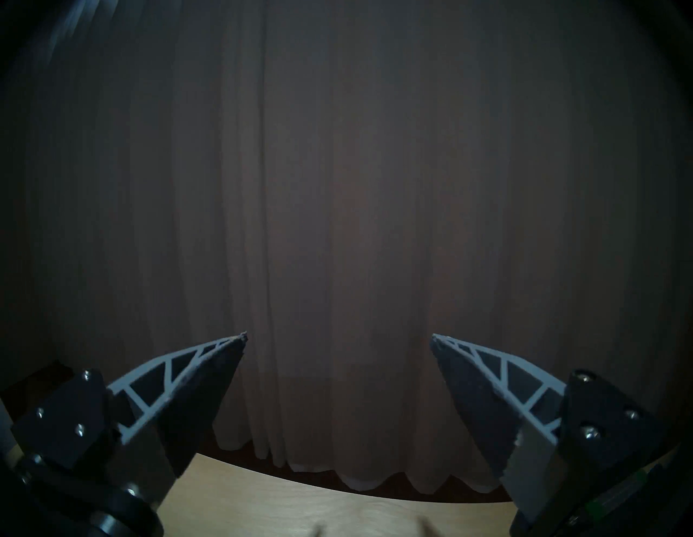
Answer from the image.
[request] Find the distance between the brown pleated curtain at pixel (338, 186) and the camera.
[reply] That's 66.2 centimeters.
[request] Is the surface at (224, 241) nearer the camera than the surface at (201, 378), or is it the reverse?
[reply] Closer: the surface at (201, 378)
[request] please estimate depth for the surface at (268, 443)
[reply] The camera is 97.8 centimeters from the surface at (268, 443).
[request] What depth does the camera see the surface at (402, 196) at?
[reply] Its depth is about 63.6 centimeters.
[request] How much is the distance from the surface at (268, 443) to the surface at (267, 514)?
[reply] Close to 91.2 centimeters.
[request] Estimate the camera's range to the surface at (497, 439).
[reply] It's 6.5 centimeters away.
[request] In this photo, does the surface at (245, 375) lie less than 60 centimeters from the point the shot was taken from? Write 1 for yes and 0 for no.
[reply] 0
